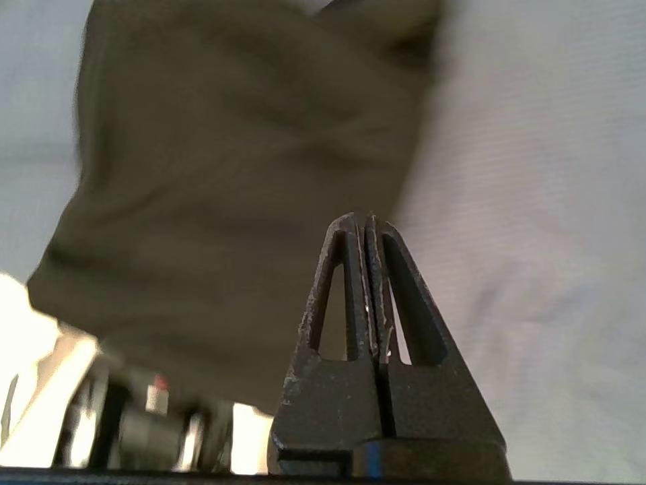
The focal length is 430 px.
what depth is the spot at (499, 162) at
A) 40.9 centimetres B) 140.1 centimetres C) 75.7 centimetres
A
I need to know: is the garment at (228, 169) over 84 centimetres from the camera?
A) Yes B) No
B
Tell me the distance between the camera and the spot at (264, 121).
A) 37.1 centimetres B) 61.5 centimetres
A
For the log: distance between the garment at (228, 169) and the spot at (499, 162)?
A) 25.2 centimetres B) 14.2 centimetres
A
what is distance of the spot at (407, 34) to the camera
A) 39.7 centimetres B) 19.1 centimetres
A
Would the spot at (201, 79) be more than 20 centimetres from the camera in this shot?
A) No B) Yes
B
